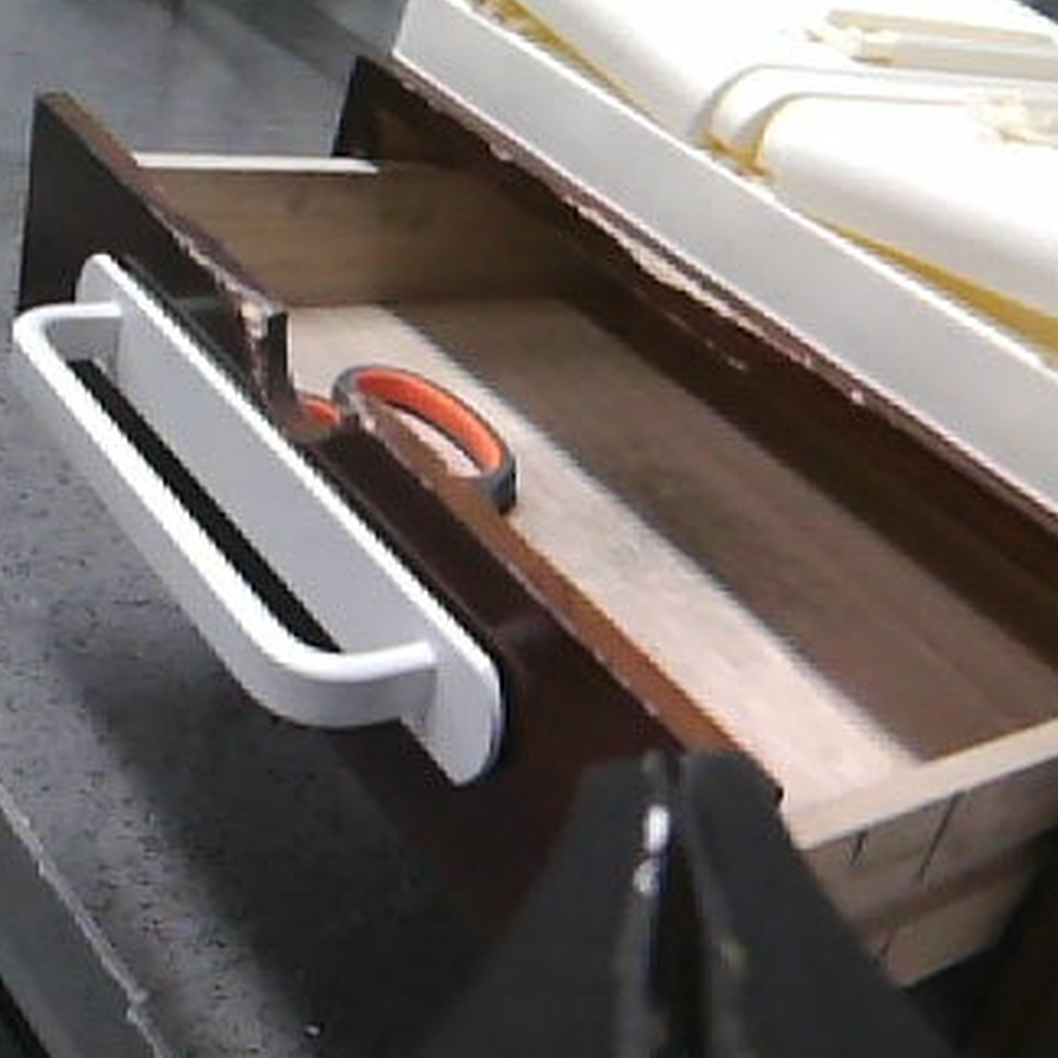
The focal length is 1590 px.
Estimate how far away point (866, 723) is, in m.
0.41
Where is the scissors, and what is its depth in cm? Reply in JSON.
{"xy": [488, 448], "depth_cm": 46.6}
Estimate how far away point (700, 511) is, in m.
0.48
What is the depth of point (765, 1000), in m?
0.08
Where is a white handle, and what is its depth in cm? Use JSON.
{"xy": [409, 667], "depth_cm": 30.6}
